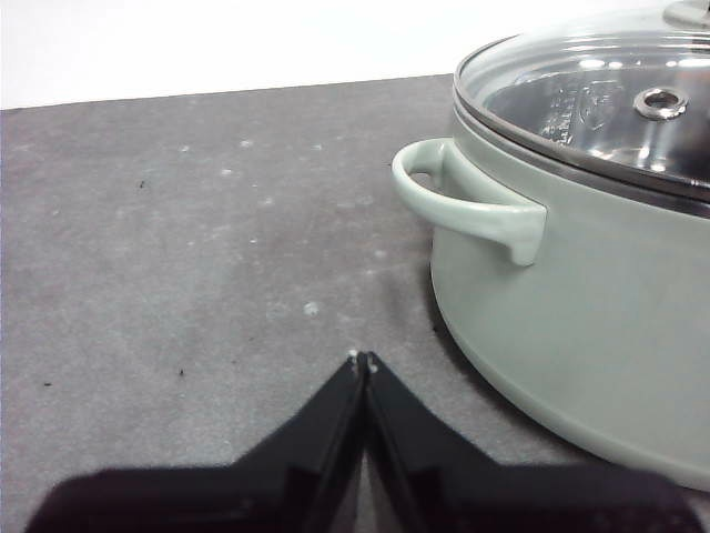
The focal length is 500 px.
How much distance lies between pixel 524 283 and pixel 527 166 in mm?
47

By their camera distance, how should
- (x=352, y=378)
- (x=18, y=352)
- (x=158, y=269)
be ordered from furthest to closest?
1. (x=158, y=269)
2. (x=18, y=352)
3. (x=352, y=378)

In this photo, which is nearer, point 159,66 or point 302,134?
point 302,134

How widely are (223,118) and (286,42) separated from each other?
15.7 cm

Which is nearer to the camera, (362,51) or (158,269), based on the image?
(158,269)

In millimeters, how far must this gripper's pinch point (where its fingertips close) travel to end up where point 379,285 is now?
209

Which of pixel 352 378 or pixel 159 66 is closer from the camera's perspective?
pixel 352 378

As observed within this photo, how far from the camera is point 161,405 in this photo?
26.5 centimetres

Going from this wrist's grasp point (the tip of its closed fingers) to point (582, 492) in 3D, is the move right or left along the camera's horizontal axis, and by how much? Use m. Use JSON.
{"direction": "right", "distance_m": 0.023}

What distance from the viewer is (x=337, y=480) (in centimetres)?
8.9

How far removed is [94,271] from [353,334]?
0.657ft

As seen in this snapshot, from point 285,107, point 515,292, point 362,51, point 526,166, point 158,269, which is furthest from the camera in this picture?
point 362,51

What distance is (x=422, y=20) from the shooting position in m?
0.709

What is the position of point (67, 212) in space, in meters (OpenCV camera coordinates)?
(-0.256, -0.047, 0.438)

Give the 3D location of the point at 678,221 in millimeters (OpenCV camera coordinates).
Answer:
(93, -13, 149)

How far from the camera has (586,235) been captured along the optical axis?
17.0 centimetres

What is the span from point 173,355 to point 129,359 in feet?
0.083

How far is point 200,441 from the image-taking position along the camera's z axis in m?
0.247

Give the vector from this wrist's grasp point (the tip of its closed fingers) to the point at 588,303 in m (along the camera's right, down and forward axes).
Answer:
(0.080, -0.014, 0.048)

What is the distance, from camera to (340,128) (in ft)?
1.911

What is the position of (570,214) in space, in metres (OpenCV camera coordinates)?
(0.070, -0.018, 0.170)

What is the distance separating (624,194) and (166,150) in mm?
496

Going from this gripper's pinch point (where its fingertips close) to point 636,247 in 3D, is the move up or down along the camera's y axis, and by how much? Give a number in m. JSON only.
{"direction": "up", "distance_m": 0.033}

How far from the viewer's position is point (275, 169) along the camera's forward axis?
1.631 feet

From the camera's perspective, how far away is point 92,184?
48.0cm

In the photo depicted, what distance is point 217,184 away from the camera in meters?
0.473
